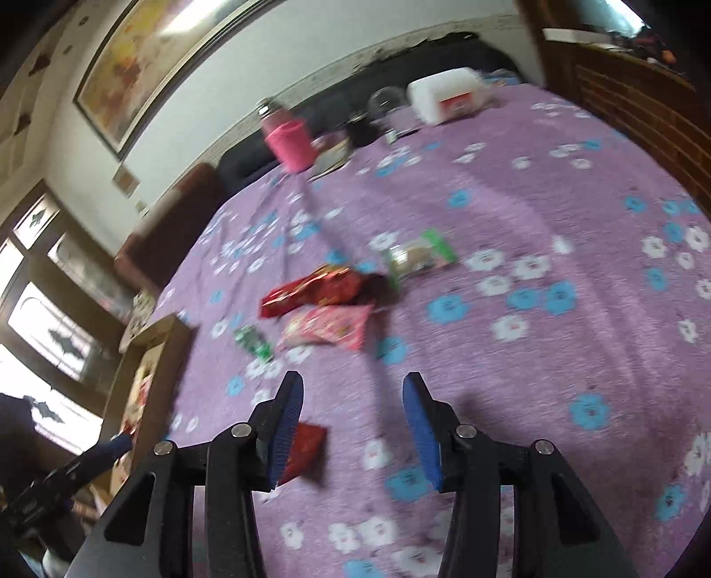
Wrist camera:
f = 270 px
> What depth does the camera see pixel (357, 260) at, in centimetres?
Pixel (357, 260) sits about 25.1 centimetres away.
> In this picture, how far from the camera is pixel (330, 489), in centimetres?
The depth is 13.8 centimetres.
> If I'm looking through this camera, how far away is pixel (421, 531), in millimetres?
The camera is 101 millimetres from pixel (421, 531).
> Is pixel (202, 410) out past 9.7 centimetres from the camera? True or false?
True
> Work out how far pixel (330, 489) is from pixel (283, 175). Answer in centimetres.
Straight line: 60.4 centimetres.
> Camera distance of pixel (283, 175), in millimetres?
Looks like 559 millimetres.
